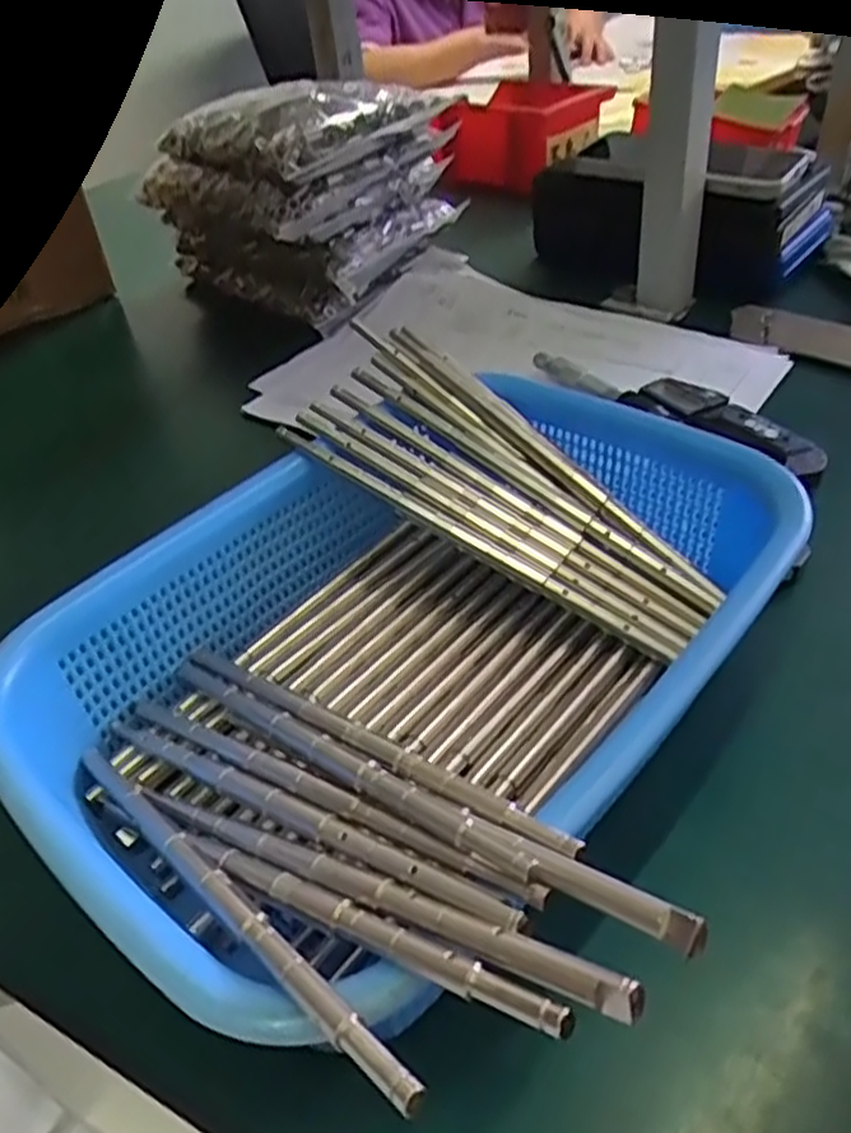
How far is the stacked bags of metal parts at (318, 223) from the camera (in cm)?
67.3
